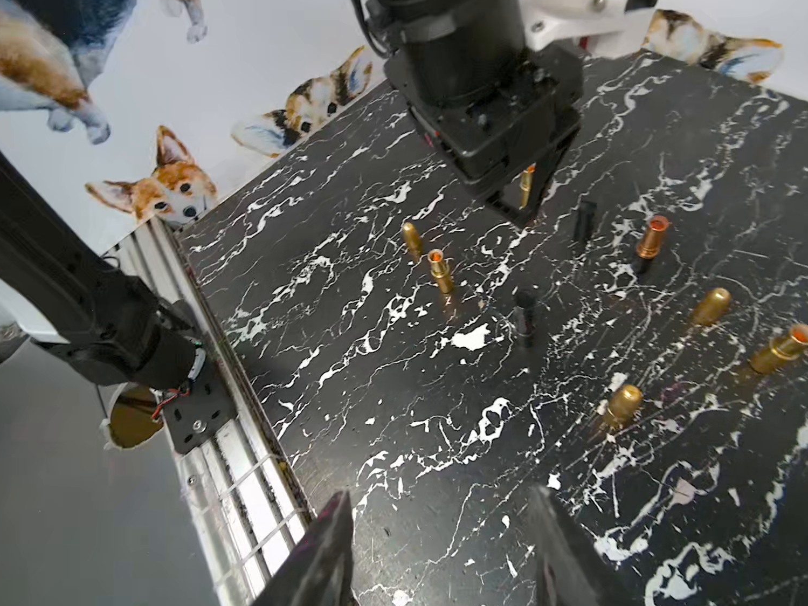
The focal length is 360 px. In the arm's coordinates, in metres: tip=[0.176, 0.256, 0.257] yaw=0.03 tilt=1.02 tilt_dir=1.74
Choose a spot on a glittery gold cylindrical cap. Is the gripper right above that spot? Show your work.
Glittery gold cylindrical cap: pixel (712, 308)
Where the gripper would land: (509, 526)
Gap right in the picture ≈ 0.197 m
Gap up in the picture ≈ 0.160 m
Picture right, in the arm's axes = (cos(yaw), sin(yaw)) = (cos(0.03), sin(0.03)) = (1.000, 0.030)
Picture up, in the arm's axes = (-sin(yaw), cos(yaw)) = (-0.030, 1.000)
Move = gap right × picture right + gap up × picture up = 0.197 × (1.000, 0.030) + 0.160 × (-0.030, 1.000) = (0.192, 0.166) m
Target = tip + move = (0.176, 0.256) + (0.192, 0.166) = (0.368, 0.422) m
Distance to move = √(0.192² + 0.166²) = 0.254 m
Lined up (within 0.02 m)? 0.254 ≥ 0.02, so no
